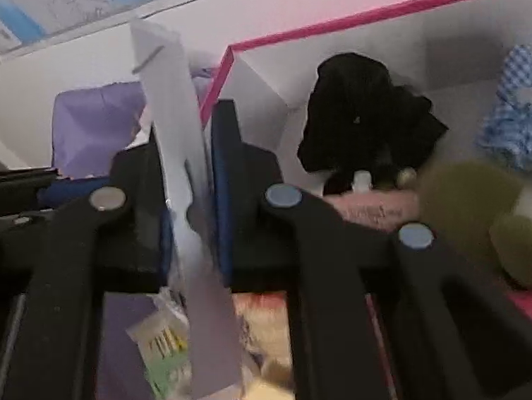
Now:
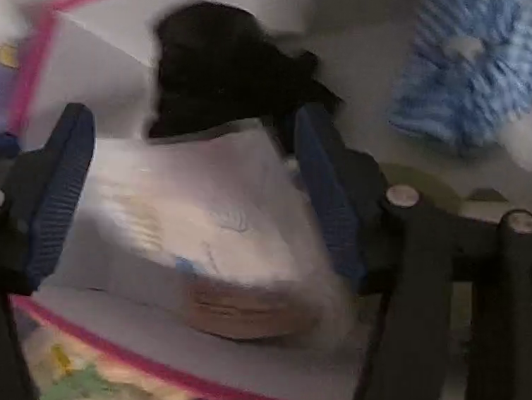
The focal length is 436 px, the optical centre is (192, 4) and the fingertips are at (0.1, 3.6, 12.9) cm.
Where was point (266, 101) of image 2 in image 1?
[391, 128]
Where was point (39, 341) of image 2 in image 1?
[152, 324]
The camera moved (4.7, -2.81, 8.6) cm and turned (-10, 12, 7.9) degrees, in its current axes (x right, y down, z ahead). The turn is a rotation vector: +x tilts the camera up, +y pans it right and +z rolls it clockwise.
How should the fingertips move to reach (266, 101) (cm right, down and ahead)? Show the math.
In image 1: (391, 128)
Lens distortion: too large to triangulate
Estimated depth ~ 20.0 cm
Right of the camera ~ 3.5 cm
Down from the camera ~ 4.6 cm
Offset = (right, down, depth) - fingertips = (3.5, 4.6, 20.0) - (0.1, 3.6, 12.9) = (3.4, 1.0, 7.1) cm
Between the fingers? no
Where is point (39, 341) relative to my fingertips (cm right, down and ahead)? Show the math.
In image 1: (152, 324)
Lens distortion: too large to triangulate
Estimated depth ~ 22.2 cm
Right of the camera ~ -10.7 cm
Down from the camera ~ 23.6 cm
Offset = (right, down, depth) - fingertips = (-10.7, 23.6, 22.2) - (0.1, 3.6, 12.9) = (-10.8, 20.0, 9.3) cm
Between the fingers? no
